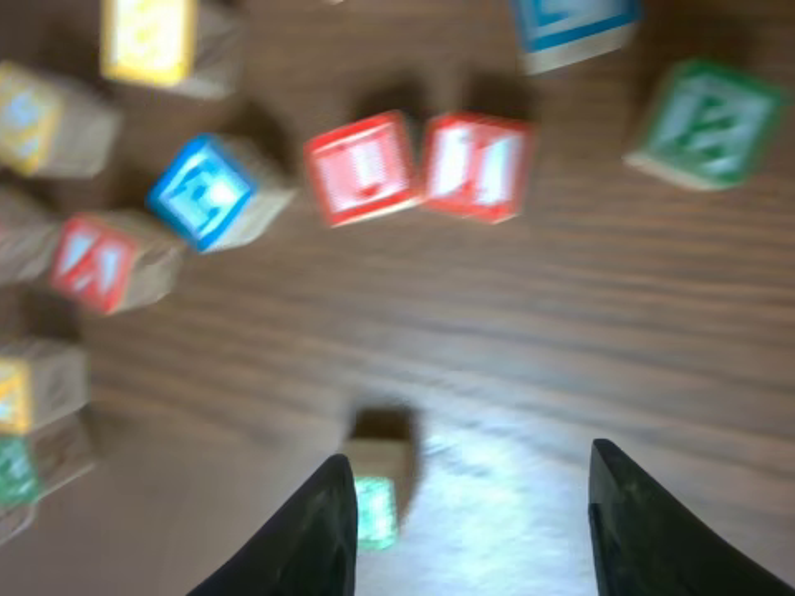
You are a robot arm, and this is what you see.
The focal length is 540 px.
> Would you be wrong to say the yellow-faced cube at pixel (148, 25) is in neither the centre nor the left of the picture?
yes
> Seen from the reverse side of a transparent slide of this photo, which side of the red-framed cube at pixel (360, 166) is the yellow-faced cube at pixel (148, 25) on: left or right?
right
